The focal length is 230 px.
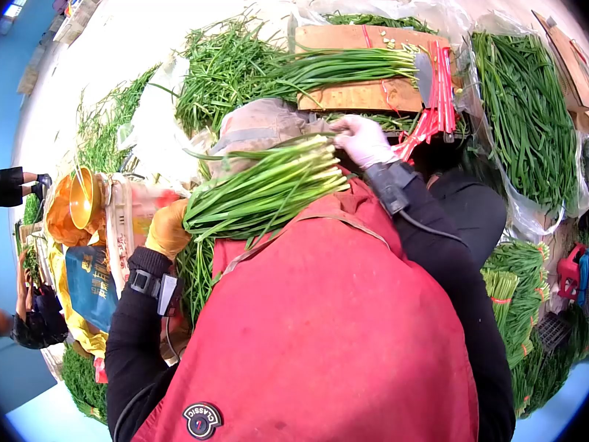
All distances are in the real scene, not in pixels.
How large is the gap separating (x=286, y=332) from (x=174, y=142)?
2.618 feet

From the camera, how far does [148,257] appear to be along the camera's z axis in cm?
31.5

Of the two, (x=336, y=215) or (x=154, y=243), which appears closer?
(x=336, y=215)

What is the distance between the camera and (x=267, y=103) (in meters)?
0.437

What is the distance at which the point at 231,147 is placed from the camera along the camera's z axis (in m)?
0.370

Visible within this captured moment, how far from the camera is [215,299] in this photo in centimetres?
22.6

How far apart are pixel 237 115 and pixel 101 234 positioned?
64.3 centimetres

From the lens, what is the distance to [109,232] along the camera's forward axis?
49.1 cm

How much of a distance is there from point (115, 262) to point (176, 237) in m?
0.374

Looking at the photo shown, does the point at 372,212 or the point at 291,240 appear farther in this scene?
the point at 372,212

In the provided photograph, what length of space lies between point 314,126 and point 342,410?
17.80 inches

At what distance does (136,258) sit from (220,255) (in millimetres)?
156

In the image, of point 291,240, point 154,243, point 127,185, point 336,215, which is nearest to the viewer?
point 291,240

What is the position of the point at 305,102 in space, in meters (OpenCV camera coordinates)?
(0.030, -0.301, 0.526)

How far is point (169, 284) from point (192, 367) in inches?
7.33

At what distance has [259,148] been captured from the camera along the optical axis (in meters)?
0.365

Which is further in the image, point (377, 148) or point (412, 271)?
point (377, 148)

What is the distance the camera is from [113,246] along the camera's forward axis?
0.499 m

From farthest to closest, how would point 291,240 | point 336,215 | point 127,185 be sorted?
point 127,185, point 336,215, point 291,240

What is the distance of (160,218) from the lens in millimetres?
330

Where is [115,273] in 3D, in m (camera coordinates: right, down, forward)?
(-0.522, 0.160, 0.504)

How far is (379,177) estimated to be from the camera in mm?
271

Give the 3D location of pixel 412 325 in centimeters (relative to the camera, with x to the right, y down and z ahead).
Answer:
(9.9, 8.8, 15.8)
